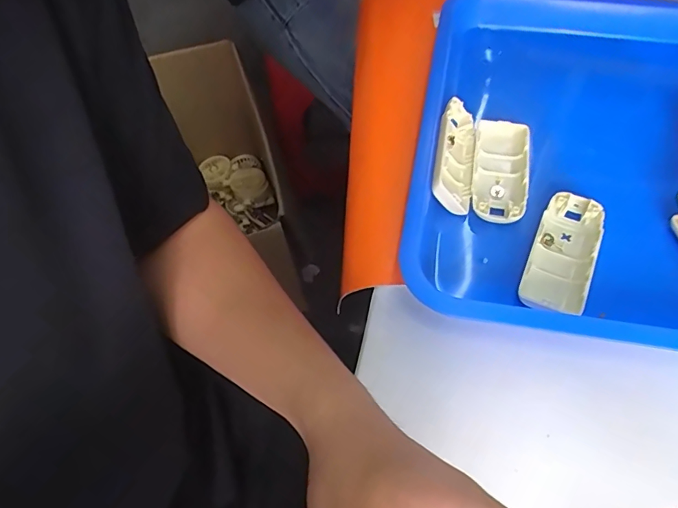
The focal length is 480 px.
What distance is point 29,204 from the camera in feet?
0.696

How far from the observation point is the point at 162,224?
0.326 meters

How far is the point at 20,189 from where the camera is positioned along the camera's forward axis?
209mm

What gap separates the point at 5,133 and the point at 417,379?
27.8cm

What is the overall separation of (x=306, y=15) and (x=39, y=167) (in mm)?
661

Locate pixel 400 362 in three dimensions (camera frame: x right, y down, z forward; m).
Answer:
(0.046, 0.080, 0.351)

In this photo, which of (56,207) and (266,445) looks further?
(266,445)

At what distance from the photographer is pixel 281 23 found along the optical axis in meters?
0.808

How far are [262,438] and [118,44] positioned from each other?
0.339 meters

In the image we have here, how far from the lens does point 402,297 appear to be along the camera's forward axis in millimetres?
360

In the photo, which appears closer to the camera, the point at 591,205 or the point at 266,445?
the point at 591,205

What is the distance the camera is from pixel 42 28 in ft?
0.665

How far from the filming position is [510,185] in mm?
400

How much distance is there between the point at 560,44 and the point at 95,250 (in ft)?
1.743

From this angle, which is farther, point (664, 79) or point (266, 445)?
point (664, 79)

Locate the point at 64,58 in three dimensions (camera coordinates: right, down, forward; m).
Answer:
(-0.115, -0.082, 0.212)

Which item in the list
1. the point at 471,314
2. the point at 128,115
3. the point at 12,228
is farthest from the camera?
the point at 471,314

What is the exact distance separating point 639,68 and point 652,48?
3.5 cm

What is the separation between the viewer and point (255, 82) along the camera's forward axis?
109.3cm

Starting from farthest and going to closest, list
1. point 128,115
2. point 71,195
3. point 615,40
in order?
1. point 615,40
2. point 128,115
3. point 71,195

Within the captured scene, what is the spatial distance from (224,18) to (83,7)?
5.876 feet

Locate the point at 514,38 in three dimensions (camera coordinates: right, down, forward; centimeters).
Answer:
(22.2, -27.1, 59.3)

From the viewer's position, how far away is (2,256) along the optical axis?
0.207m
